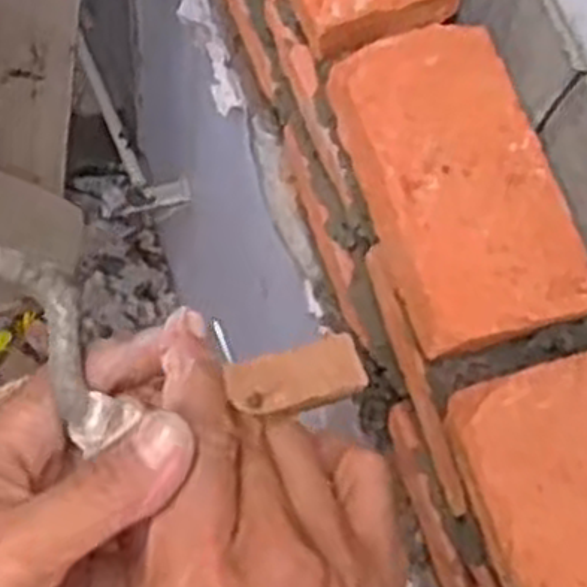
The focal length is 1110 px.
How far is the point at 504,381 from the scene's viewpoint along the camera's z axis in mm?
681

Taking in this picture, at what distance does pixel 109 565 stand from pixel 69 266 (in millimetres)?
102

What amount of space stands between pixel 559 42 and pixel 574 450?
0.236m

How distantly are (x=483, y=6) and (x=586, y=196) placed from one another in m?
0.142

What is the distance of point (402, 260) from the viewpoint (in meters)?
0.706

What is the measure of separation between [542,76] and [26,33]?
0.560 metres

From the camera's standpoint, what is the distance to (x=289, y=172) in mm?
953

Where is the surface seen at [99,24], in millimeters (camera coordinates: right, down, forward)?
(-359, -499, 2000)

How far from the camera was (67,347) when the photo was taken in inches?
13.85

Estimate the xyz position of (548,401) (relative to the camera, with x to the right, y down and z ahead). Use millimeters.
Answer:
(146, 61, 675)

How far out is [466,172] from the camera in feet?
2.320

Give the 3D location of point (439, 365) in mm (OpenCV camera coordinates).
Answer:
(91, 44, 726)

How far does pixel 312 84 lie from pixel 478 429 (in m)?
0.279

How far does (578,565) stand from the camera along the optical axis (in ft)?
2.140

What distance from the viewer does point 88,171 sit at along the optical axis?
2203mm

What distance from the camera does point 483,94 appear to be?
2.371 feet

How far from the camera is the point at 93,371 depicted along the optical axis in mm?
363
